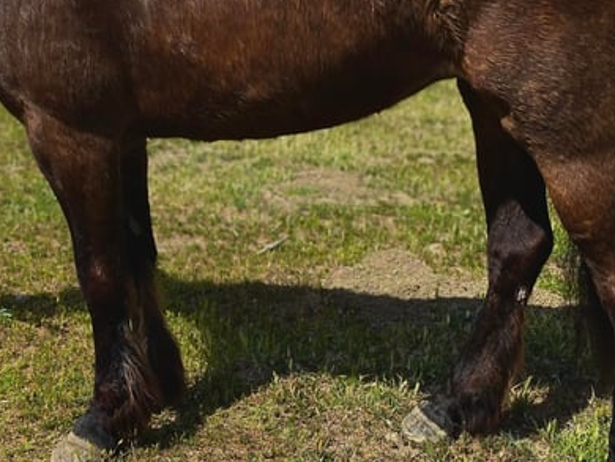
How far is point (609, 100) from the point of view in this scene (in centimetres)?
305

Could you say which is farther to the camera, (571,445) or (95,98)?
(571,445)

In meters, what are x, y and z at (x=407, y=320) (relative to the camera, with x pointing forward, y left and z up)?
(5.02, -0.54, -0.49)

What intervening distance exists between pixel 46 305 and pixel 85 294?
1550 mm

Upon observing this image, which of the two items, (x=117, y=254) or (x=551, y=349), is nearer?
(x=117, y=254)

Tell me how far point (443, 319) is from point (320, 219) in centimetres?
167

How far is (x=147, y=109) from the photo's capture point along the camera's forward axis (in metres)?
3.34

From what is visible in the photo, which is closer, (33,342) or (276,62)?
(276,62)

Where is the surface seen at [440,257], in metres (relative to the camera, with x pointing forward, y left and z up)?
(5.90, -0.85, -0.17)

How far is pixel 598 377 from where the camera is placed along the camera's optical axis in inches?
153

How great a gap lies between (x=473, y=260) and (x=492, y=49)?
9.68 ft

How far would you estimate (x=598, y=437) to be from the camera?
3956 mm

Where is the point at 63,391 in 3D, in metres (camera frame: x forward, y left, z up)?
(4.13, 1.13, -0.74)

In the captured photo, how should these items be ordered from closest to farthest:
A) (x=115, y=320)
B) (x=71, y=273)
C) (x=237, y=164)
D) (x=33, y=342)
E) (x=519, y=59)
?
(x=519, y=59)
(x=115, y=320)
(x=33, y=342)
(x=71, y=273)
(x=237, y=164)

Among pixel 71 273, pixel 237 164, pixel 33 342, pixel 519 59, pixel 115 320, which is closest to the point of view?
pixel 519 59

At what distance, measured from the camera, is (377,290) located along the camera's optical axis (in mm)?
5416

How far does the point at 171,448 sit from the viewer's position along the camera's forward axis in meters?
3.80

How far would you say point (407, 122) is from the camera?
30.7 ft

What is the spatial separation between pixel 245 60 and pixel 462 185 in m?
4.47

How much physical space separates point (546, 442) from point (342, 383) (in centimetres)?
92

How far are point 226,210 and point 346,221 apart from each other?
90cm

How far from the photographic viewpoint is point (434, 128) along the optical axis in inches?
360

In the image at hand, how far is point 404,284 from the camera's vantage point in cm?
552
